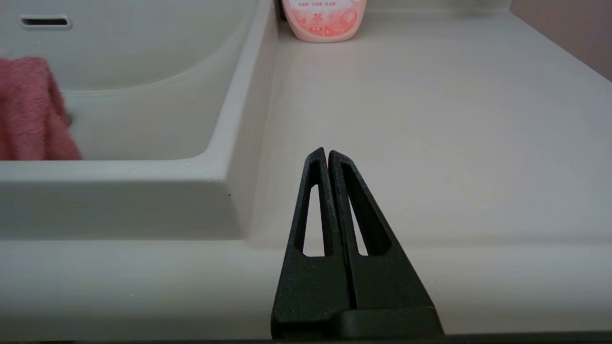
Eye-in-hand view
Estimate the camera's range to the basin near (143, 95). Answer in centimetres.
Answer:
41.8 cm.
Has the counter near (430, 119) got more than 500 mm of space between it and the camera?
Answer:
No.
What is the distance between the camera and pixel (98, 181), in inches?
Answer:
6.6 in.
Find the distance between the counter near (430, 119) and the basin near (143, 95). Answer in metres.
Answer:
0.368 m.
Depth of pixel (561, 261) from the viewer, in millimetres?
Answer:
189 mm.
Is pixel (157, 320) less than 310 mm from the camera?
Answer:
Yes.
